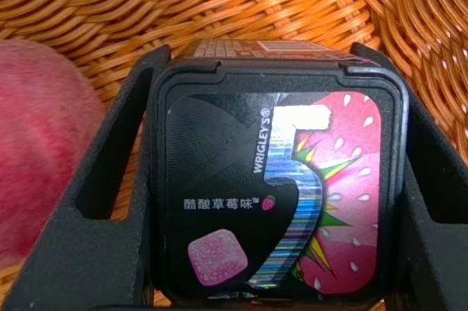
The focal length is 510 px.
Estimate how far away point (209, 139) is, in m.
0.079
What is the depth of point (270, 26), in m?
0.195
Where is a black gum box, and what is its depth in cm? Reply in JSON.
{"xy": [276, 118], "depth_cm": 7.9}
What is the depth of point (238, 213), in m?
0.080
